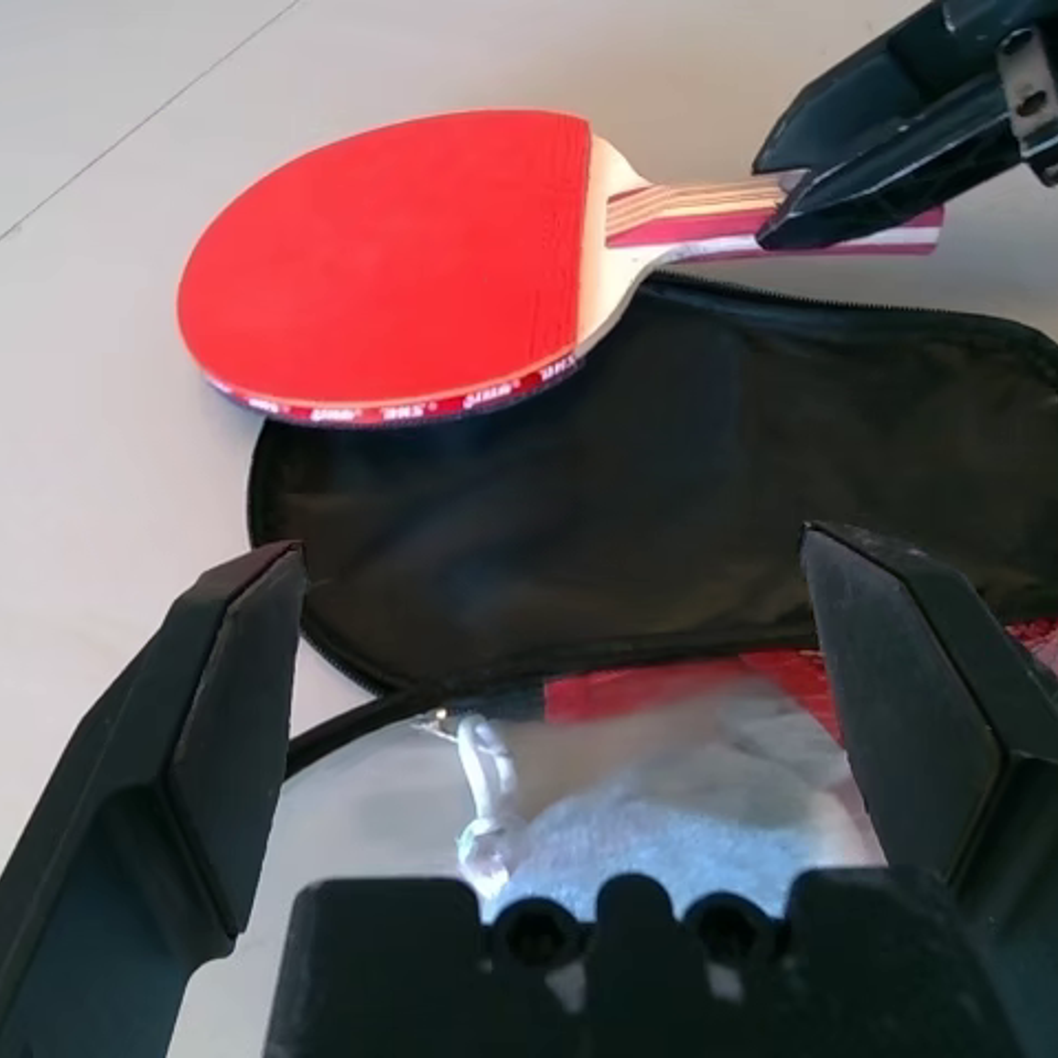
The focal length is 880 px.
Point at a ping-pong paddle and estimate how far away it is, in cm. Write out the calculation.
Location: (430, 265)
Opposite edges: (184, 330), (774, 182)
Apparent size = √((774 − 184)² + (330 − 182)²) = 608 px
Real size ≈ 21.4 cm
Distance from the camera = focal length × real size / apparent size = 880 × 21.4 / 608 = 31.0 cm
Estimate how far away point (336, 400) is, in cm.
28.6
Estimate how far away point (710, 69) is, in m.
0.420
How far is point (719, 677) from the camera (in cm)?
23.9
